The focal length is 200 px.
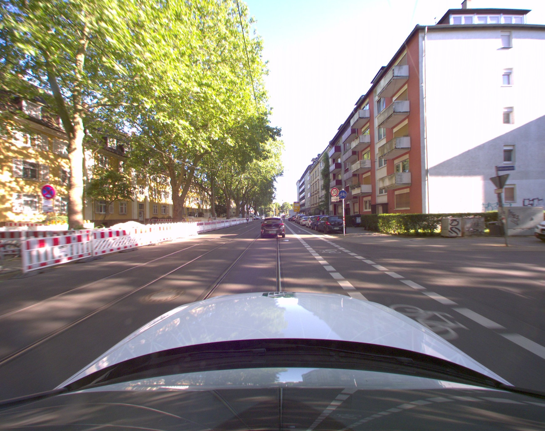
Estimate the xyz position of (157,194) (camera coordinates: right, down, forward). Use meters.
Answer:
(-22.03, -3.62, 37.89)

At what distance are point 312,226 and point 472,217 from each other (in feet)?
41.8

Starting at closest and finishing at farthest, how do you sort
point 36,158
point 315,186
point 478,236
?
1. point 478,236
2. point 36,158
3. point 315,186

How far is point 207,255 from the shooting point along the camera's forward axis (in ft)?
25.8

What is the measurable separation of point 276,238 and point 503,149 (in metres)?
17.5

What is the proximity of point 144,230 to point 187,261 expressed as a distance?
581cm

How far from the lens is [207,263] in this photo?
656 centimetres

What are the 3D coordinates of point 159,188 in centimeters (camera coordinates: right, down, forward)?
(-2204, -489, 3846)

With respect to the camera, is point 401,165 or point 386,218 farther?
point 401,165

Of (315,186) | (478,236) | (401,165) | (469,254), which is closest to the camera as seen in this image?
(469,254)

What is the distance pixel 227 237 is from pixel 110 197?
1754cm

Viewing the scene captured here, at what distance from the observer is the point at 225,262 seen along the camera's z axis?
268 inches

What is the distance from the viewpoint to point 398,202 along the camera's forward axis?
1770 centimetres

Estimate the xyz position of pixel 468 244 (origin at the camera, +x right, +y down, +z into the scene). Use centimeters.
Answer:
(865, 135, 919)

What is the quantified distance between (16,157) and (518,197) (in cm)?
3982

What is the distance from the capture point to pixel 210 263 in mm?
6558

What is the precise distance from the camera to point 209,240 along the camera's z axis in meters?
13.1

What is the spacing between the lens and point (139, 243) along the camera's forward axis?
10651 mm

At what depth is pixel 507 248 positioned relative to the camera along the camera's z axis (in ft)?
26.9

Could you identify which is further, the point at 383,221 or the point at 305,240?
the point at 383,221

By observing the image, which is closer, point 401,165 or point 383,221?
point 383,221

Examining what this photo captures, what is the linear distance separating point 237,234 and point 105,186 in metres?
17.8

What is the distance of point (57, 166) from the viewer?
20657 millimetres
